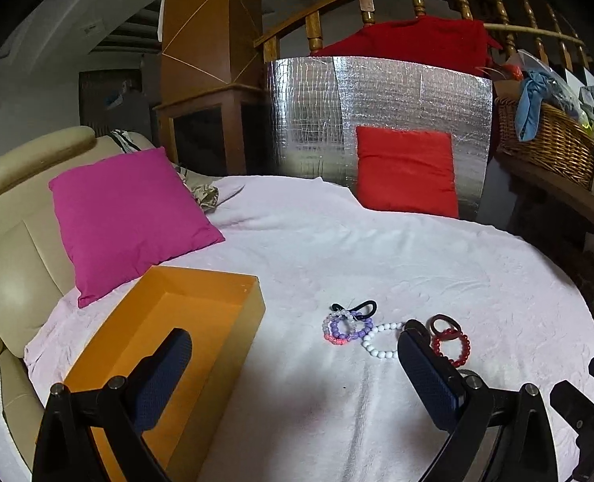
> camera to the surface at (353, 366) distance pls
10.1 in.
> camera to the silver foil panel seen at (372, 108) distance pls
34.5 in.
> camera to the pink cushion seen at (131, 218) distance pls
17.6 in.
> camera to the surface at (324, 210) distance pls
26.1 in.
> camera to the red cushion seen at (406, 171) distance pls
31.9 in.
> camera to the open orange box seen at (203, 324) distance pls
12.3 in.
